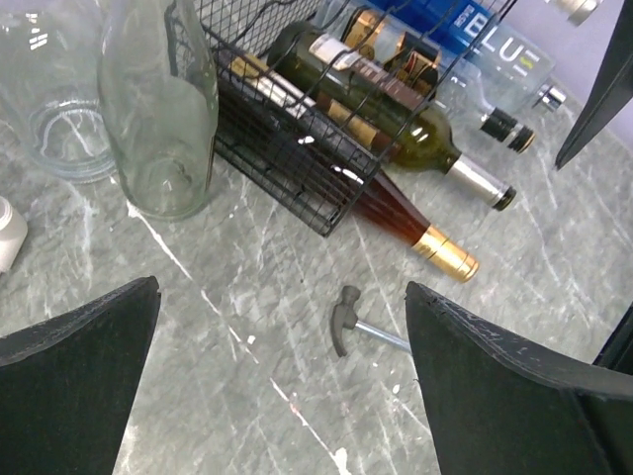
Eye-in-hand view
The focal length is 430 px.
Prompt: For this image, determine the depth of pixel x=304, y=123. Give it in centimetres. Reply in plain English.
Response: Roughly 38.7 cm.

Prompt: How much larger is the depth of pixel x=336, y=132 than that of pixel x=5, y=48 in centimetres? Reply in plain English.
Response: 11.7 cm farther.

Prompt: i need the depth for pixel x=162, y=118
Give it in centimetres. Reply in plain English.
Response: Pixel x=162, y=118 sits about 28.1 cm away.

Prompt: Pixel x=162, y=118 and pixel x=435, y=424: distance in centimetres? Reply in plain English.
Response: They're about 24.9 cm apart.

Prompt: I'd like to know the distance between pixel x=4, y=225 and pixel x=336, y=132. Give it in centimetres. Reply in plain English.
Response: The distance is about 27.9 cm.

